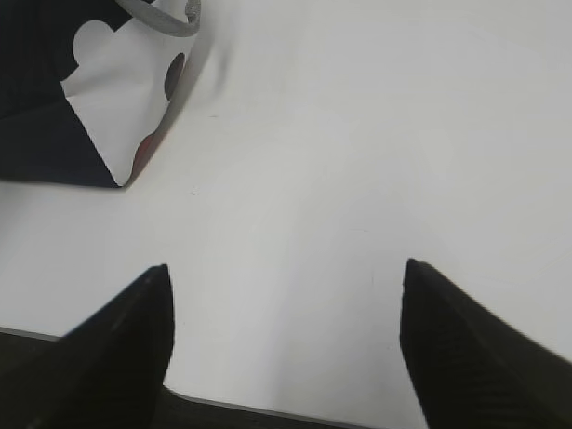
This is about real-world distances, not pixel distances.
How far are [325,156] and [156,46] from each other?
0.595ft

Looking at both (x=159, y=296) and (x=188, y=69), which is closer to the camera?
(x=159, y=296)

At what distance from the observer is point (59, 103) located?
13.80 inches

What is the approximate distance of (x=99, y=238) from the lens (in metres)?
0.396

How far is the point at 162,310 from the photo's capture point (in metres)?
0.110

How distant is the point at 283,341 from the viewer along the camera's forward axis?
346mm

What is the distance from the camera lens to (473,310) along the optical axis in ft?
0.307

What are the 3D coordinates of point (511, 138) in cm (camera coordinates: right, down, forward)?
(21.9, -7.4, 44.2)

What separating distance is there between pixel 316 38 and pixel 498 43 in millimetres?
209

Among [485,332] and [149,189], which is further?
[149,189]

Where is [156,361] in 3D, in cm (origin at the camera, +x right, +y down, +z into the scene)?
(-3.0, 3.4, 10.7)

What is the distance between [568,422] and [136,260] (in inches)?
14.33

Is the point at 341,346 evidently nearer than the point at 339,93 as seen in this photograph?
Yes

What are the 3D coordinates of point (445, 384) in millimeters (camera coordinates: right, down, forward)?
(33, 35, 95)

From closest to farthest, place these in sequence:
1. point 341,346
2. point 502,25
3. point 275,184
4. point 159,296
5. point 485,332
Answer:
point 485,332, point 159,296, point 341,346, point 275,184, point 502,25

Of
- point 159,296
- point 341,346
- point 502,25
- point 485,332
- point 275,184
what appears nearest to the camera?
point 485,332

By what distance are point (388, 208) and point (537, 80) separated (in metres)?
0.239

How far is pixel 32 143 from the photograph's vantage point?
1.270 feet

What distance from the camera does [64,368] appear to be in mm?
75

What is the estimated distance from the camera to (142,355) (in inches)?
3.88

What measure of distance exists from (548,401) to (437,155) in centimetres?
39.4

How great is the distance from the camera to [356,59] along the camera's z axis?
512 mm

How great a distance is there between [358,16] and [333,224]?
300mm
